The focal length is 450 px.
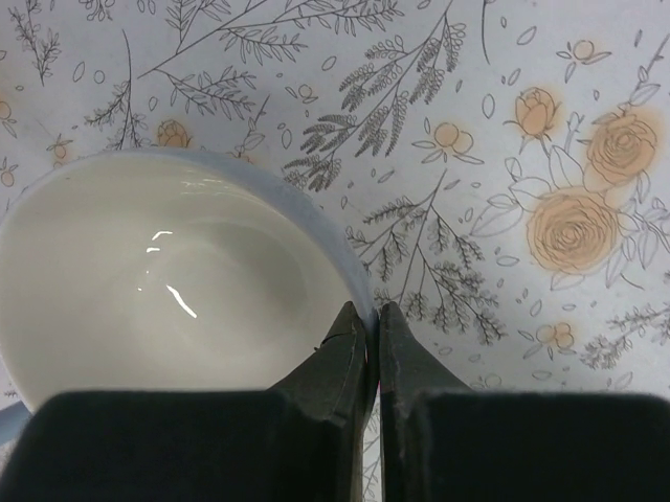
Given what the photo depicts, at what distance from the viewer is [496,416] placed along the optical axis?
0.103ft

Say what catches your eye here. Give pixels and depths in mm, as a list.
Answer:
- white bowl (158, 283): 182 mm

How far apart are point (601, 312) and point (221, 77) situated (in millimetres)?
211

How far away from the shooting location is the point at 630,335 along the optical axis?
0.20m

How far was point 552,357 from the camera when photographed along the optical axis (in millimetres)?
213

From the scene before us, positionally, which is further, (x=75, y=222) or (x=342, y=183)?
(x=342, y=183)

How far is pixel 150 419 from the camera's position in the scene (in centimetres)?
3.4

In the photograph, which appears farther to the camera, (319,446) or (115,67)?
(115,67)

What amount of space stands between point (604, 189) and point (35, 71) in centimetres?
28.3

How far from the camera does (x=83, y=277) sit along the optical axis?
0.17 meters

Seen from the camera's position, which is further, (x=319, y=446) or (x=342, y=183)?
(x=342, y=183)

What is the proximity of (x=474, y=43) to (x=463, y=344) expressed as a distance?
140 mm

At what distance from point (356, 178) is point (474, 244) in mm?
64

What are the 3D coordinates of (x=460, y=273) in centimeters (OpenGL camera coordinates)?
(6.1, -1.1, -21.4)

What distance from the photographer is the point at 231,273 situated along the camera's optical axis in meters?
0.18

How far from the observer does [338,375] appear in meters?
0.09

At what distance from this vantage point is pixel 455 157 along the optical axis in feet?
0.66

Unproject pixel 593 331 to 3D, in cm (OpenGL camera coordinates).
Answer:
(12.3, -3.8, -20.5)
